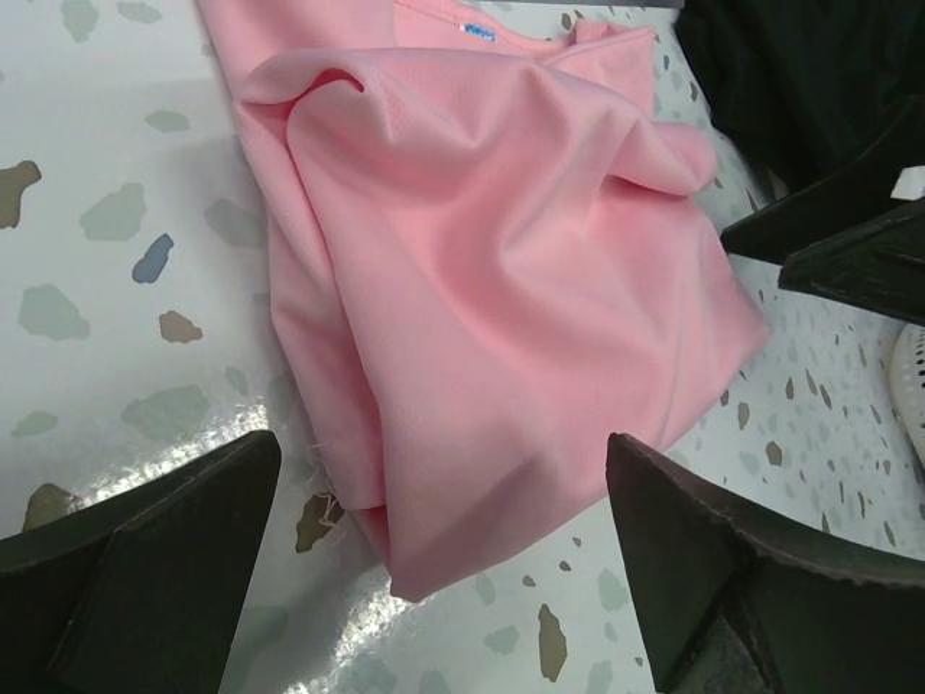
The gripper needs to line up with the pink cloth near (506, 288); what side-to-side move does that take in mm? 19 mm right.
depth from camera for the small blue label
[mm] Approx. 263 mm.
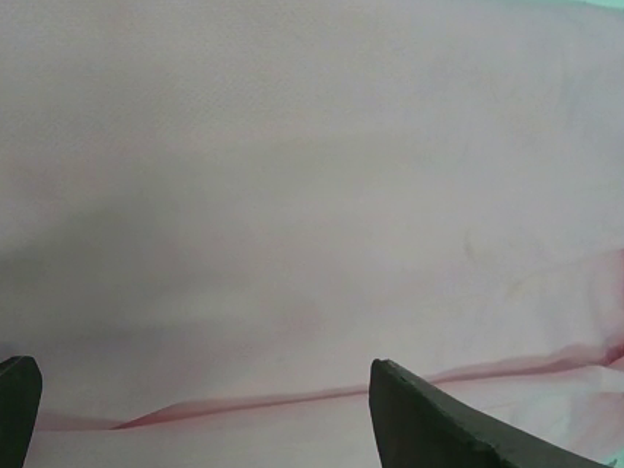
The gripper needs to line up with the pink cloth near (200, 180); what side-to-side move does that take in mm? 2 mm left.
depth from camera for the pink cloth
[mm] Approx. 179 mm.
